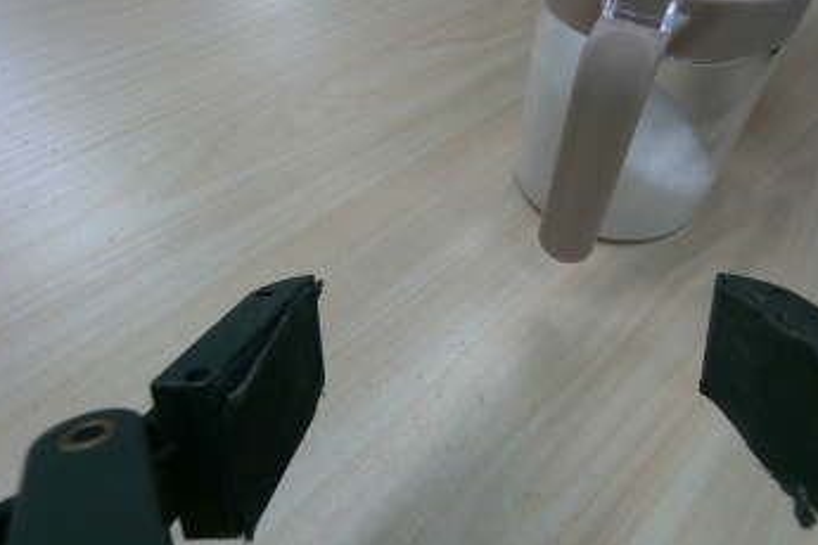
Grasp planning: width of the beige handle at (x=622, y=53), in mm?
18 mm
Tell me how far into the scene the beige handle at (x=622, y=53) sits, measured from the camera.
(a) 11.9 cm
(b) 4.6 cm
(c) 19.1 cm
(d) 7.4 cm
(a) 11.9 cm
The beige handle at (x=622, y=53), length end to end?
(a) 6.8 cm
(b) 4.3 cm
(a) 6.8 cm
